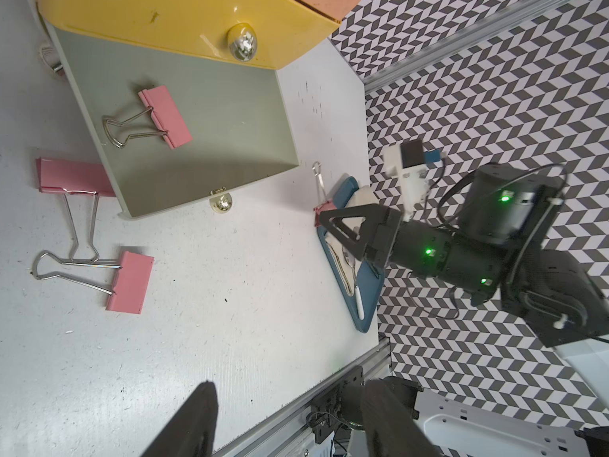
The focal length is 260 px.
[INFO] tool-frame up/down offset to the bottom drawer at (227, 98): Up: 8 cm.
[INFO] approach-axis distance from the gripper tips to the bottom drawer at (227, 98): 27 cm.
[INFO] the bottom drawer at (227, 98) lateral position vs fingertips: Left: 5 cm.
